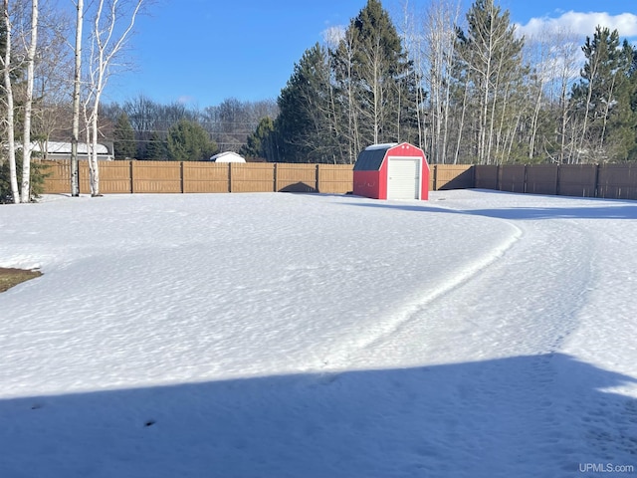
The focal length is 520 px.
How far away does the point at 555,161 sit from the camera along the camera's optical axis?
47875 millimetres

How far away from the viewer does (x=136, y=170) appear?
2911 centimetres

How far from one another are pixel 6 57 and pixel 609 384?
24.0 m

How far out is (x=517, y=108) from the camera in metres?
41.9

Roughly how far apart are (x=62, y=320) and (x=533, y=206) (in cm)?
2131

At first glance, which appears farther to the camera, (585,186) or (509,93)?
(509,93)

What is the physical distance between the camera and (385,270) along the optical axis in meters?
8.84

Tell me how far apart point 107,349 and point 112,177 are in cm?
2571

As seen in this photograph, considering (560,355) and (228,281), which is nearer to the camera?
(560,355)

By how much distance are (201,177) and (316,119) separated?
17520 mm

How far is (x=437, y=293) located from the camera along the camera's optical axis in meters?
7.30

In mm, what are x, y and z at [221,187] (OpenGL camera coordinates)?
(-5815, 3071, -30938)

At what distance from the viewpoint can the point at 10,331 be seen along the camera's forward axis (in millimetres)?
5852

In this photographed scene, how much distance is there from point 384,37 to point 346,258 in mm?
35934

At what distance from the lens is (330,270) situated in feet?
29.3

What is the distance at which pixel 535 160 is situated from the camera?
130ft

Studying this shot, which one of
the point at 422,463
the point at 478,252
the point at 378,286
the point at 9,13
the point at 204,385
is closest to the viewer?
the point at 422,463

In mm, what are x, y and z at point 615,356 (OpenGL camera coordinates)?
(2848, -1121, -4949)

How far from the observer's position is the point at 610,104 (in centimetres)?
4259

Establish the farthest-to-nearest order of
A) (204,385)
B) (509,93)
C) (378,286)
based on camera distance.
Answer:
1. (509,93)
2. (378,286)
3. (204,385)

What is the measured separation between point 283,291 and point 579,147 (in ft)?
138

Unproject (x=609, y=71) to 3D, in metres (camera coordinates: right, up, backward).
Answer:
(23.40, 13.48, -41.50)

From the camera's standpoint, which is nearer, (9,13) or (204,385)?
(204,385)
